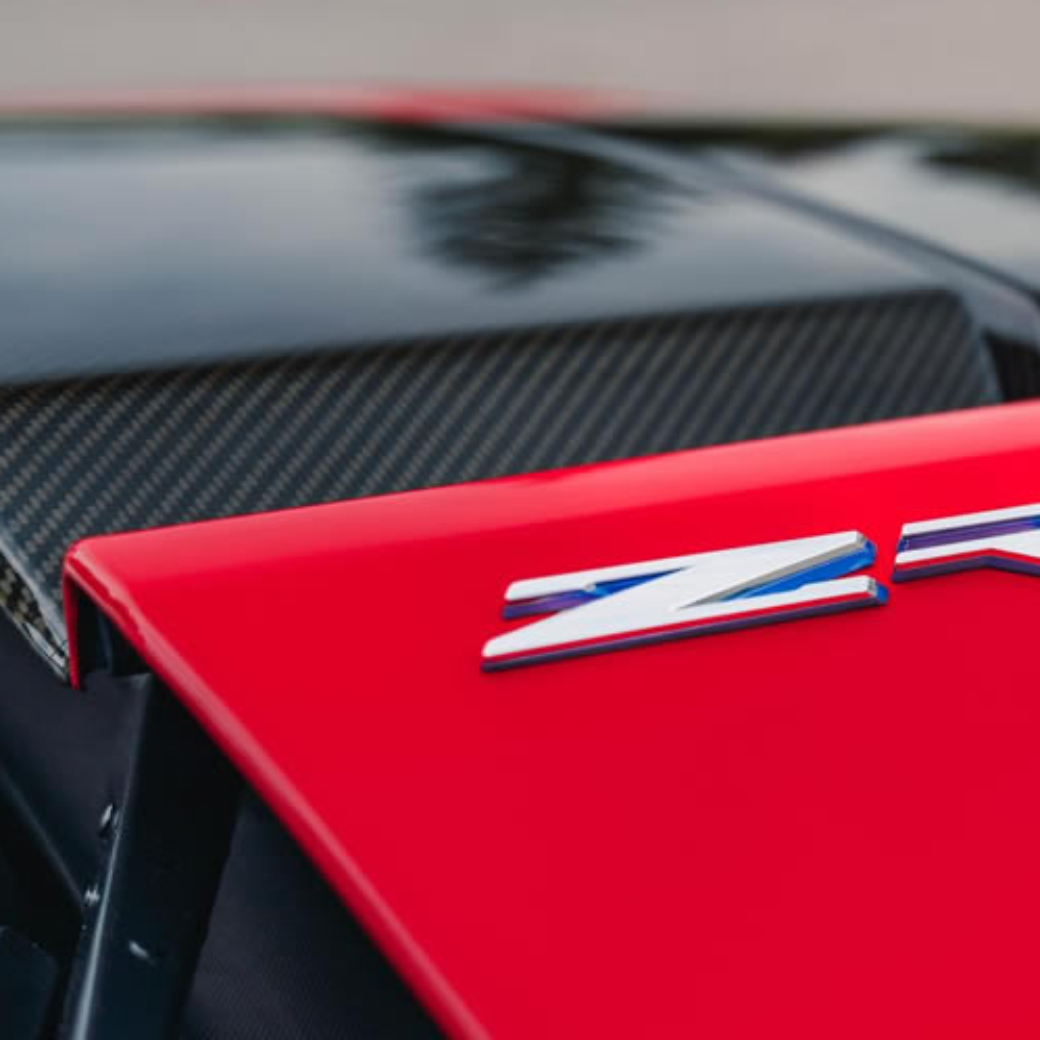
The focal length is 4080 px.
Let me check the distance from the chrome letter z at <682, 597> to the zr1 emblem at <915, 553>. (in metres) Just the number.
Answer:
0.052
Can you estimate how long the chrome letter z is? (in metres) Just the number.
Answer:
0.077
